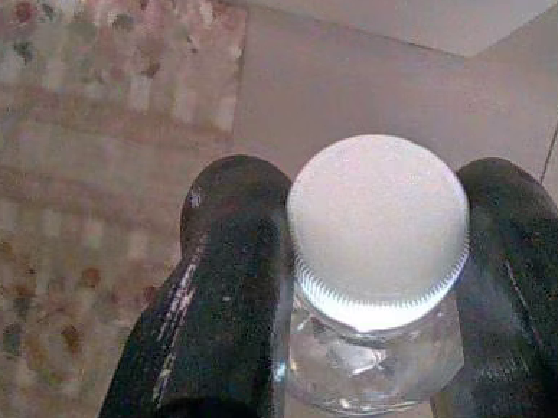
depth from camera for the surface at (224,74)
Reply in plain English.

Somewhere near 63.1 cm.

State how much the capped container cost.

I can't tell what it cost from the photo.

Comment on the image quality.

The image is grainy and somewhat soft, with a bright glare along the lower edge of the white cap.

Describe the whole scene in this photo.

Two black gripper fingers are on either side of a clear container with a round white ribbed cap, seen from above. Below it is a pale, plain floor, with a faded patterned mat or rug with reddish and dark spots on the left. A pale surface is visible at the upper right.

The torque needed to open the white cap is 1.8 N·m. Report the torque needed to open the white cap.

Opening the white cap takes 1.8 N·m of torque.

